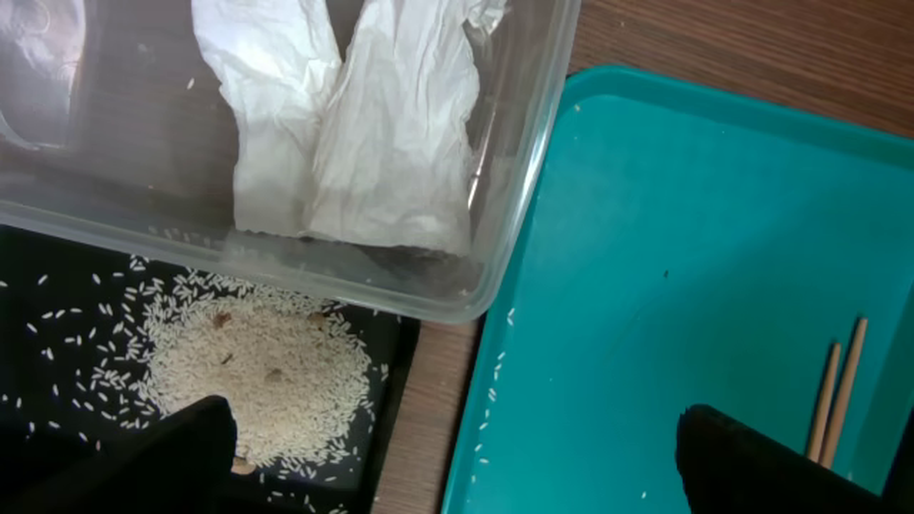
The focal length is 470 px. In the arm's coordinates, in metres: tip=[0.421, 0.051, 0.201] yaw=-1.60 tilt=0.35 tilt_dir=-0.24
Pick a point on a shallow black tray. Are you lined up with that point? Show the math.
Shallow black tray: pixel (36, 256)
Where the gripper would land: (437, 310)
Offset right in the picture ≈ -0.239 m
Offset up in the picture ≈ 0.011 m
Picture right, in the arm's axes = (cos(yaw), sin(yaw)) = (cos(-1.60), sin(-1.60)) = (-0.029, -1.000)
Picture up, in the arm's axes = (-sin(yaw), cos(yaw)) = (1.000, -0.029)
Move = offset right × picture right + offset up × picture up = -0.239 × (-0.029, -1.000) + 0.011 × (1.000, -0.029) = (0.018, 0.239) m
New position = tip + move = (0.421, 0.051) + (0.018, 0.239) = (0.439, 0.290) m
Distance to move = √(0.018² + 0.239²) = 0.240 m
Lined up (within 0.02 m)? 0.240 ≥ 0.02, so no
